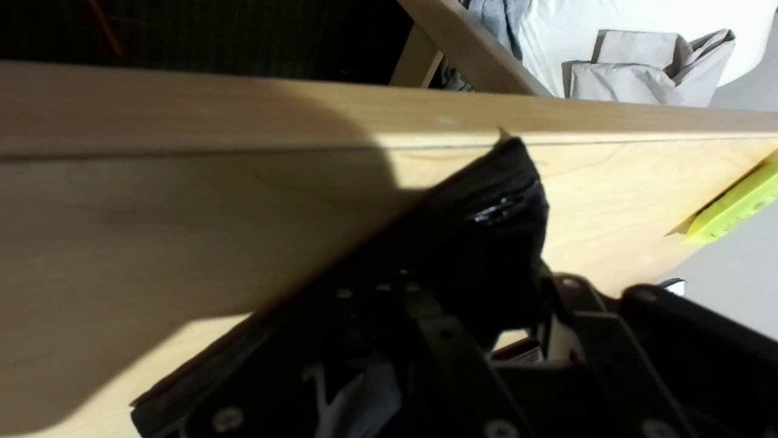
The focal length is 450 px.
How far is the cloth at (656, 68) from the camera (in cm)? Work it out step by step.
True size ~ 30.6 cm
Endpoints: (571, 68), (724, 68)
Apparent size = 724 - 571 = 153 px
Depth = focal length * true size / apparent size = 450 * 30.6 / 153 = 90.0 cm
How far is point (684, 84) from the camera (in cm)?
88.0
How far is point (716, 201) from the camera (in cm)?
34.4
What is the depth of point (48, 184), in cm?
8.4
